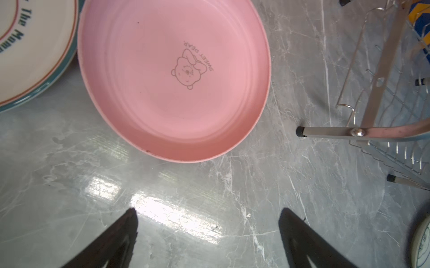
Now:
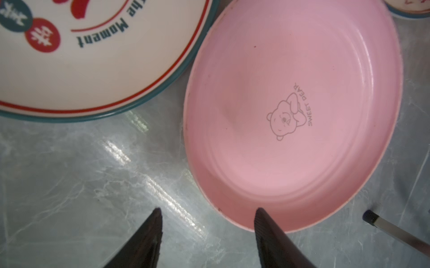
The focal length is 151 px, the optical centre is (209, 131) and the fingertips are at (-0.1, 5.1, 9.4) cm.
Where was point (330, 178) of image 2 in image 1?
[246, 106]
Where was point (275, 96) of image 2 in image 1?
[171, 55]
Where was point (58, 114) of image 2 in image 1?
out of view
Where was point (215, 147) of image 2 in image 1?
[137, 110]
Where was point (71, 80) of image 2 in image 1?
out of view
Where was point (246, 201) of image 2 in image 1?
[186, 146]
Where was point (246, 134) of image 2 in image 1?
[159, 92]
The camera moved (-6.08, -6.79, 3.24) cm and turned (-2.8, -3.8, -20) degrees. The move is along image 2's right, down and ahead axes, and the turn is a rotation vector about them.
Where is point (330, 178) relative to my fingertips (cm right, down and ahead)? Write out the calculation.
In image 1: (246, 106)
Lens distortion: small
With the camera's turn undone = (246, 106) rotated by (2.8, 3.8, 20) degrees = (265, 114)
Shift in x = 265 - 330 = -65 px
Pixels from centre = 265 - 209 = 56 px
Depth = (focal length × move right - pixels from centre × move ahead) / shift = (151 × (-6.08) - 56 × 3.24) / (-65) = (-918.08 - 181.44) / (-65) = -1099.52 / (-65) = 16.9 cm
Right of the camera ≈ 13.5 cm
Down from the camera ≈ 4.9 cm
Offset = (right, down, depth) - fingertips = (13.5, 4.9, 16.9) - (-0.1, 5.1, 9.4) = (13.6, -0.2, 7.5) cm
Is that point where the fingertips would close? no
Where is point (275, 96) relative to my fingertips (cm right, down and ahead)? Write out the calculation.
In image 1: (171, 55)
Lens distortion: small
With the camera's turn undone = (171, 55) rotated by (2.8, 3.8, 20) degrees = (210, 39)
Shift in x = 210 - 275 = -65 px
Pixels from centre = 210 - 209 = 1 px
Depth = (focal length × move right - pixels from centre × move ahead) / shift = (151 × (-6.08) - 1 × 3.24) / (-65) = (-918.08 - 3.24) / (-65) = -921.32 / (-65) = 14.2 cm
Right of the camera ≈ 6.2 cm
Down from the camera ≈ -3.1 cm
Offset = (right, down, depth) - fingertips = (6.2, -3.1, 14.2) - (-0.1, 5.1, 9.4) = (6.3, -8.2, 4.8) cm
Is that point where the fingertips would close? no
